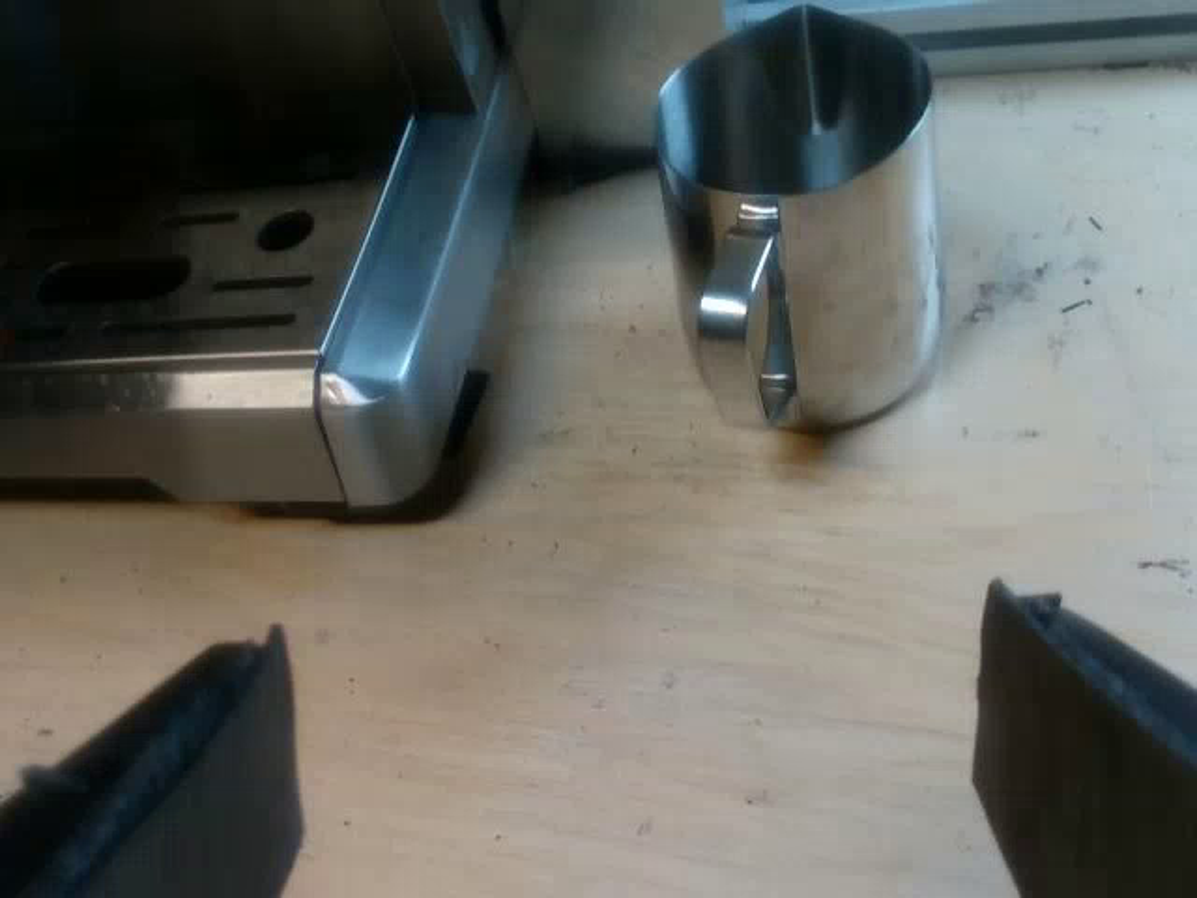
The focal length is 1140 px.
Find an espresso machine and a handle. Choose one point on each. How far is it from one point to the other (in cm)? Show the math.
Espresso machine: at (259, 195), depth ≈ 37.2 cm
Handle: at (745, 347), depth ≈ 27.1 cm
Gap in the image plane ≈ 15.8 cm
Depth gap = 37.2 - 27.1 = 10.1 cm
Distance = √(gap in the image plane² + depth gap²) = √(15.8² + 10.1²) = 18.8 cm
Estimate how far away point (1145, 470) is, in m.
0.31
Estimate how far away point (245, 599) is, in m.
0.34
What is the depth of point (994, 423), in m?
0.33
